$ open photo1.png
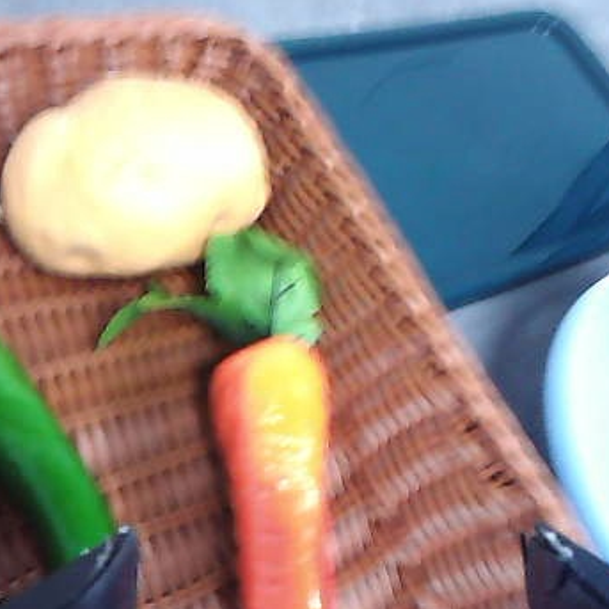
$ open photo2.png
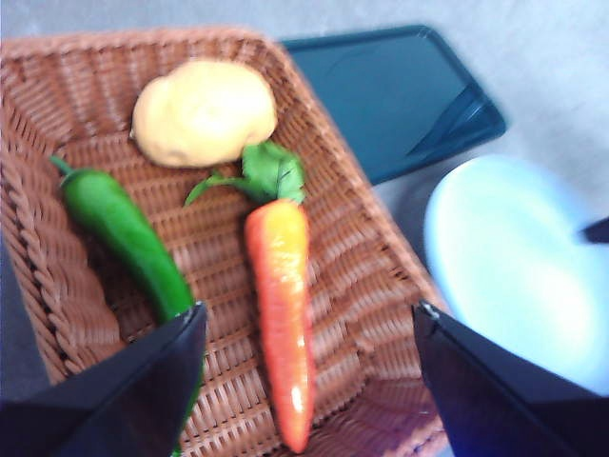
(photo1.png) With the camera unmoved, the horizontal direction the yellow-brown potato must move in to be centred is right.
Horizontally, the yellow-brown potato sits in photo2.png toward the left.
